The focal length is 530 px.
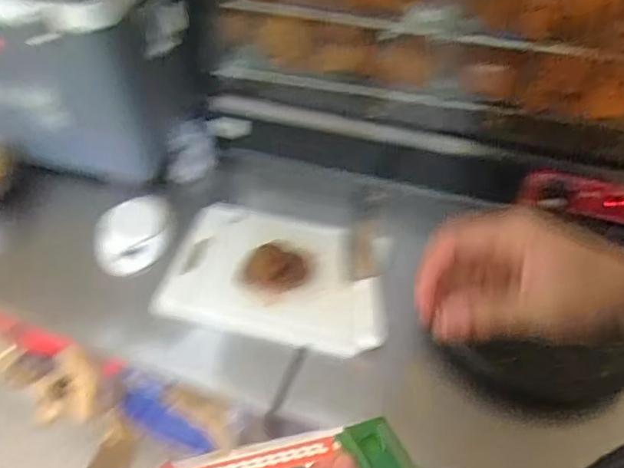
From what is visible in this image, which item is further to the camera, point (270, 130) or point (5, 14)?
point (270, 130)

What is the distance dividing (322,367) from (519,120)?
0.51 meters

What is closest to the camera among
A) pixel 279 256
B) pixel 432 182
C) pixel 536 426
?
pixel 536 426

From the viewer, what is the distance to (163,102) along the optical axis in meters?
1.03

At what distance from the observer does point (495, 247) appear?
34.4cm

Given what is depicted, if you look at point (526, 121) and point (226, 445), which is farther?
point (226, 445)

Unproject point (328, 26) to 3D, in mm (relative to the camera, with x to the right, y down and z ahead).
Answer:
(23, -329, 945)

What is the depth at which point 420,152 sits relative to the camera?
0.98m

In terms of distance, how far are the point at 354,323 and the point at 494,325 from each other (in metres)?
0.50

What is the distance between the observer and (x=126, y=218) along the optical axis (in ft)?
3.23

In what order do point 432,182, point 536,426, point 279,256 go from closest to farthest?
point 536,426 < point 279,256 < point 432,182

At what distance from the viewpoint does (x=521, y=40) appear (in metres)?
0.84

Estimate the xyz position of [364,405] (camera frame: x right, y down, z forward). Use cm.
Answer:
(8.2, 26.7, 80.0)

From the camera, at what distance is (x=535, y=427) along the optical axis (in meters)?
0.78

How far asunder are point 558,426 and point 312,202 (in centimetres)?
57.7

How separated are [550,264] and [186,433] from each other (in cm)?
101.9

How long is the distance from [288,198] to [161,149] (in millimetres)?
272

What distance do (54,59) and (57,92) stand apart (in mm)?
85

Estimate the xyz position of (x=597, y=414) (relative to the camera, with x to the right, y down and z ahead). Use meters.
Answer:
(0.414, 0.265, 0.772)

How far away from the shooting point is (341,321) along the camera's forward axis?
823 millimetres

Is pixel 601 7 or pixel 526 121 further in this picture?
pixel 526 121

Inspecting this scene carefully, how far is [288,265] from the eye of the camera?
889 mm

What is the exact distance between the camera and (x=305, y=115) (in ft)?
3.34
